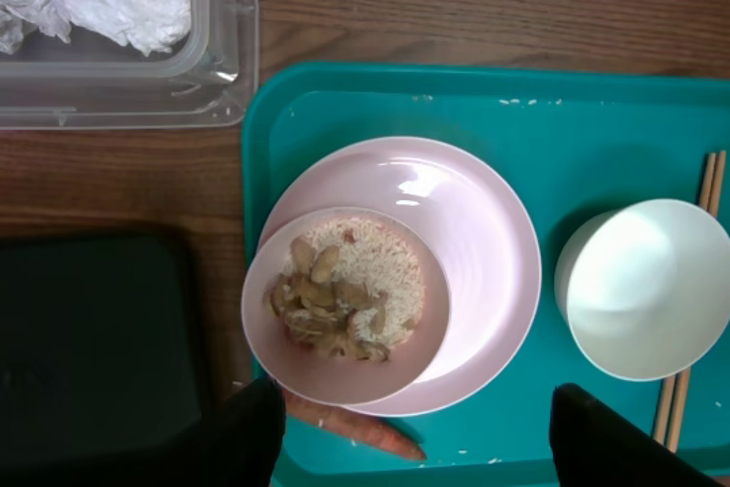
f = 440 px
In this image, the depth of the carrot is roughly 0.293 m.
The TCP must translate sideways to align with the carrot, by 0.049 m to the left.
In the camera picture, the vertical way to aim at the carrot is down.
